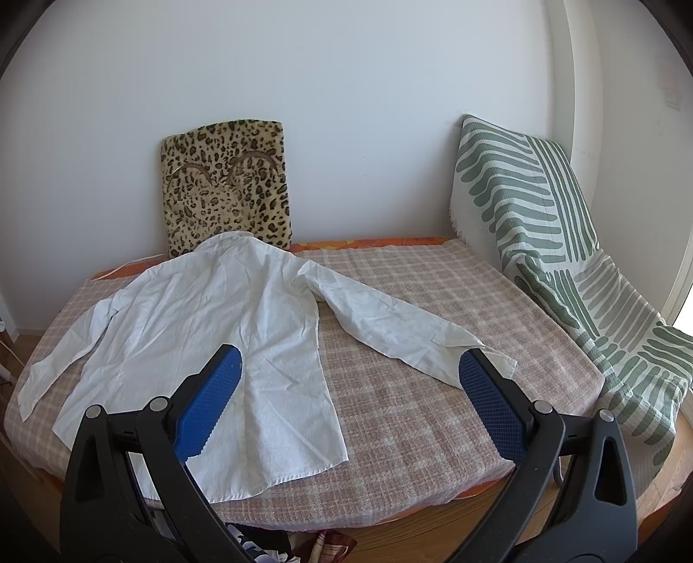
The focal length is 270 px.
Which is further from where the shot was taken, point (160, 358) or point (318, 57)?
point (318, 57)

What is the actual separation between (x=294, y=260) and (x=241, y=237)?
16.5cm

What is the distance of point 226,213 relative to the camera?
25.63 inches

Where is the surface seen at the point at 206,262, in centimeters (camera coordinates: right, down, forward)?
(-34.8, -2.9, 59.6)

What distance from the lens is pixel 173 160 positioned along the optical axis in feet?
1.891

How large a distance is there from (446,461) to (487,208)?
2.270 feet

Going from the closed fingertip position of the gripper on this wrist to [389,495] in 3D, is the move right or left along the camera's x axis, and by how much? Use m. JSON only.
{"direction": "right", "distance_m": 0.043}

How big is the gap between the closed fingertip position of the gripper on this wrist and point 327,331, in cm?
30.5

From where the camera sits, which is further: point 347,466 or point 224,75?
point 224,75

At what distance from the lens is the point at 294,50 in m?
0.533

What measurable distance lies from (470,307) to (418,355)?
0.621ft

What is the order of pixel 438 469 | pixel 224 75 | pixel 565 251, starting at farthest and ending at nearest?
1. pixel 565 251
2. pixel 224 75
3. pixel 438 469

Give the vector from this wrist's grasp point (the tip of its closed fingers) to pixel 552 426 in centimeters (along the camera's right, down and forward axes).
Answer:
(5.9, 0.8, -7.8)

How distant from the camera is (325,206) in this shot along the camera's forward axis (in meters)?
0.781

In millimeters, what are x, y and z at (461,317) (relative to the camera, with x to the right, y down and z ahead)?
(214, 81, 465)

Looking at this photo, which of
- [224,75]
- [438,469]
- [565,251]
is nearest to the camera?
[438,469]

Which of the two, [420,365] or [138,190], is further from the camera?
[138,190]

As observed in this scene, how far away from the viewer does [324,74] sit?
0.586m

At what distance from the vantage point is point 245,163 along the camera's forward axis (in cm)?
61.8

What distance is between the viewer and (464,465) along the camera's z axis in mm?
228

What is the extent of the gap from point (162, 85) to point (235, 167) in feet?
1.258

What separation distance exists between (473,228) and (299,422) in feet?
2.385

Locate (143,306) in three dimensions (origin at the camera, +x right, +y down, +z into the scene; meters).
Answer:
(-0.425, 0.067, 0.438)

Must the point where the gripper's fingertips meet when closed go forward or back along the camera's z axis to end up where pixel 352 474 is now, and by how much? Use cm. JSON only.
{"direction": "forward", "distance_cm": 10.0}

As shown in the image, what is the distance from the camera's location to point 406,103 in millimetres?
669

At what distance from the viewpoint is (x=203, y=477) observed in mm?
195

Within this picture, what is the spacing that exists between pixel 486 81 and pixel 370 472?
108.2cm
